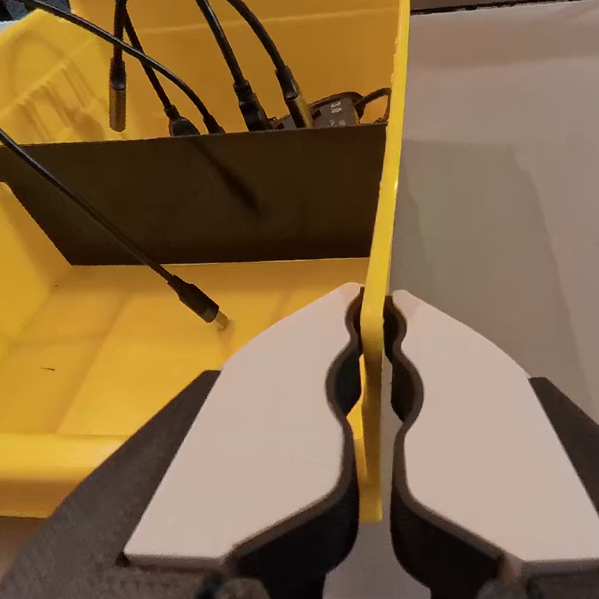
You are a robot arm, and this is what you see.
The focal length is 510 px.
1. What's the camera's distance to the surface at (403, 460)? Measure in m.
0.075 m.
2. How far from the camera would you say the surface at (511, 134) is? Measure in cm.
33.7 cm.
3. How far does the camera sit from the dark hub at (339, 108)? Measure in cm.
29.5 cm.
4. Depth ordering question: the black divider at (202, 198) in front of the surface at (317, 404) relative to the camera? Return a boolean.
False
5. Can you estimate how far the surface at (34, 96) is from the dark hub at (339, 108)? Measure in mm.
162 mm.
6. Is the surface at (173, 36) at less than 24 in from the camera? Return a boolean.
True
